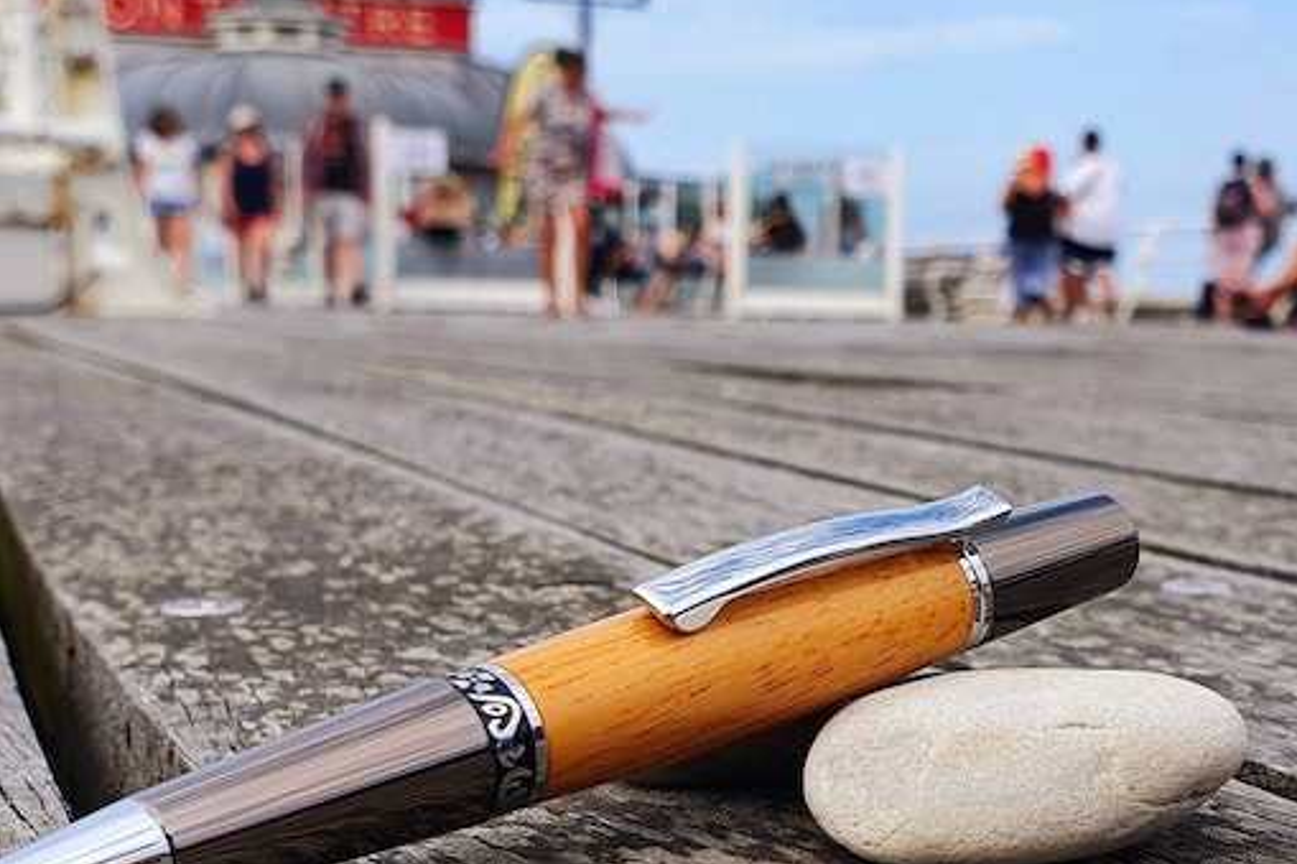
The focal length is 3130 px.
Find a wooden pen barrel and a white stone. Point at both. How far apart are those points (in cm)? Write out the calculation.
Wooden pen barrel: at (735, 663), depth ≈ 31.6 cm
White stone: at (1017, 765), depth ≈ 31.3 cm
Gap in the image plane ≈ 3.0 cm
Depth gap = 31.6 - 31.3 = 0.3 cm
Total distance = sqrt(gap in the image plane^2 + depth gap^2) = sqrt(3.0^2 + 0.3^2) = 3.0 cm
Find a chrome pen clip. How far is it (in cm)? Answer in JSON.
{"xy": [809, 554], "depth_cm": 31.9}
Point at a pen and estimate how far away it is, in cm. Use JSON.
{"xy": [559, 709], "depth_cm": 30.6}
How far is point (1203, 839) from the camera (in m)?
0.328
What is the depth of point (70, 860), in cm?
29.2
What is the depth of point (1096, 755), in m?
0.315
